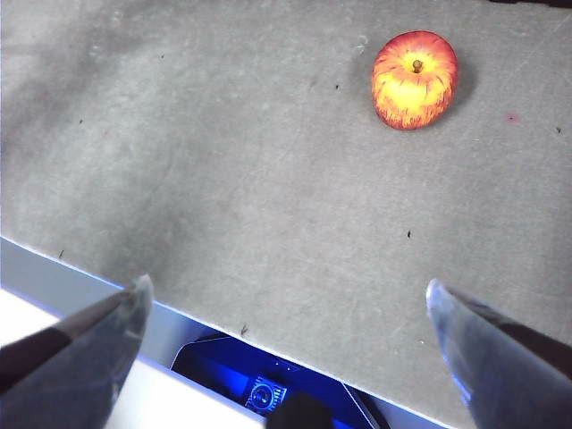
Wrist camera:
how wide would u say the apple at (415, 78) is I'd estimate 6.4 cm.
